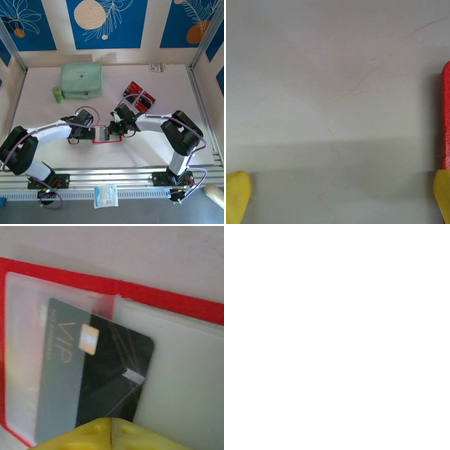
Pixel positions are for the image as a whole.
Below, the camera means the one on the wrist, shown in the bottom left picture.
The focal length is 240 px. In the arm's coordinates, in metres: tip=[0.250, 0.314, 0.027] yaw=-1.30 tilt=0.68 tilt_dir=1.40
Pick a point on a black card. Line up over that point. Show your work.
Black card: at (96, 367)
Going straight down, the gripper lands at: (126, 418)
Offset right in the image ≈ -0.016 m
Offset up in the image ≈ 0.020 m
Image right, in the arm's axes = (cos(yaw), sin(yaw)) = (cos(-1.30), sin(-1.30)) = (0.267, -0.964)
Image up, in the arm's axes = (-sin(yaw), cos(yaw)) = (0.964, 0.267)
Move = offset right · image right + offset up · image up = -0.016 · (0.267, -0.964) + 0.020 · (0.964, 0.267) = (0.015, 0.021) m
Target = tip + move = (0.250, 0.314) + (0.015, 0.021) = (0.265, 0.335) m
Distance to move = √(0.015² + 0.021²) = 0.026 m
Already lined up (within 0.02 m)? 0.026 ≥ 0.02, so no
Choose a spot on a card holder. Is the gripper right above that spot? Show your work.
Card holder: at (207, 309)
Going straight down, the gripper lands at: (126, 418)
Offset right in the image ≈ 0.029 m
Offset up in the image ≈ 0.047 m
Image right, in the arm's axes = (cos(yaw), sin(yaw)) = (cos(-1.30), sin(-1.30)) = (0.267, -0.964)
Image up, in the arm's axes = (-sin(yaw), cos(yaw)) = (0.964, 0.267)
Move = offset right · image right + offset up · image up = 0.029 · (0.267, -0.964) + 0.047 · (0.964, 0.267) = (0.053, -0.015) m
Target = tip + move = (0.250, 0.314) + (0.053, -0.015) = (0.303, 0.299) m
Distance to move = √(0.053² + (-0.015)²) = 0.055 m
Lined up (within 0.02 m)? 0.055 ≥ 0.02, so no
